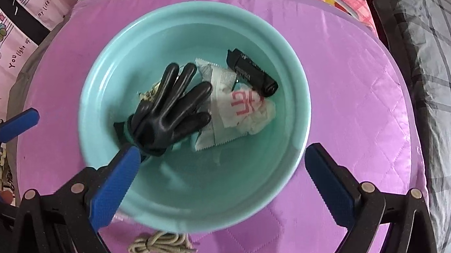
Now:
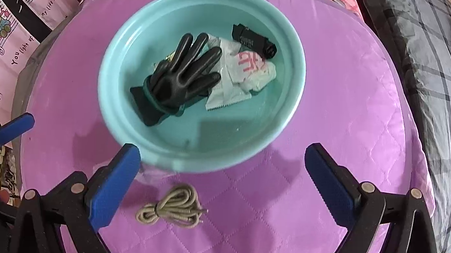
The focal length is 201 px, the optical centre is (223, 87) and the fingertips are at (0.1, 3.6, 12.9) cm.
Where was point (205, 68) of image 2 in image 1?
[192, 109]
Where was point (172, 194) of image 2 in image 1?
[163, 233]
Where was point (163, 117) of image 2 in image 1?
[148, 160]
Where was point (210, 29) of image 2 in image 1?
[202, 51]
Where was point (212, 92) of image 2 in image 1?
[201, 133]
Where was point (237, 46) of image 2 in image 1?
[232, 77]
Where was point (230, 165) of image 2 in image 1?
[224, 226]
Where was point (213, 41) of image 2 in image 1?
[205, 68]
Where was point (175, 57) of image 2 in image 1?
[159, 93]
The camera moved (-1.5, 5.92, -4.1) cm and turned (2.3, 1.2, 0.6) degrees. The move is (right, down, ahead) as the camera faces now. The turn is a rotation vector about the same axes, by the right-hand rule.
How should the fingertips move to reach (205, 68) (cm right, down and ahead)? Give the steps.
Same point in image 1: (192, 109)
Lens distortion: small
Corrected for the turn = (192, 109) rotated by (-2.3, -1.2, -0.6) degrees = (188, 118)
Parallax in y = 118 - 68 = 50 px
Pixels from centre = 118 - 87 = 31 px
Depth = (focal length * move down - pixels from centre * move ahead) / parallax = (201 * 5.92 - 31 * (-4.1)) / 50 = (1189.92 - (-127.1)) / 50 = 1317.02 / 50 = 26.3 cm
Right of the camera = (x - centre x) * depth / focal length = (205 - 223) * 26.3 / 201 = -2.4 cm
Down from the camera = (y - centre y) * depth / focal length = (68 - 87) * 26.3 / 201 = -2.5 cm
From the fingertips = (right, down, depth) - fingertips = (-2.4, -2.5, 26.3) - (0.1, 3.6, 12.9) = (-2.5, -6.1, 13.4) cm
Between the fingers? no
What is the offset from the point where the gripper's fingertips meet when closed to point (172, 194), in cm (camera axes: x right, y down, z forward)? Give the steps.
Same point in image 1: (163, 233)
Lens distortion: too large to triangulate
Depth ≈ 23.8 cm
Right of the camera ≈ -6.9 cm
Down from the camera ≈ 14.6 cm
From the fingertips = (right, down, depth) - fingertips = (-6.9, 14.6, 23.8) - (0.1, 3.6, 12.9) = (-7.0, 11.0, 10.9) cm
Between the fingers? no
